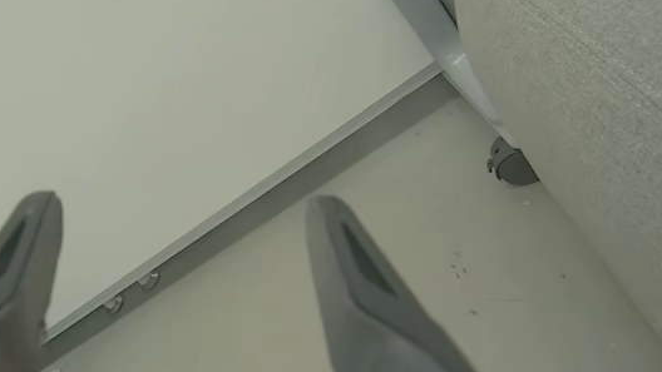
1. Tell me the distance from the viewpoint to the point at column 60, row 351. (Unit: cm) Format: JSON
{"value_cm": 105.5}
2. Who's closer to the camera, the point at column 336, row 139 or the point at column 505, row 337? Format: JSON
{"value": "point at column 505, row 337"}
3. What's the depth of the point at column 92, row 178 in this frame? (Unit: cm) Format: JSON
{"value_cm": 83.3}
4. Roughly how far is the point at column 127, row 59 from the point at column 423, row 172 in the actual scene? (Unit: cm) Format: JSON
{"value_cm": 40.6}
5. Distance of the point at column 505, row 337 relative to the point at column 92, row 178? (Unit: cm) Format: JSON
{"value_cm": 54.7}
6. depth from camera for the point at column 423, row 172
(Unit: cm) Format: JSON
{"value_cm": 85.0}
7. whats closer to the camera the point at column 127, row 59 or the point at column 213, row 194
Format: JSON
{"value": "point at column 127, row 59"}
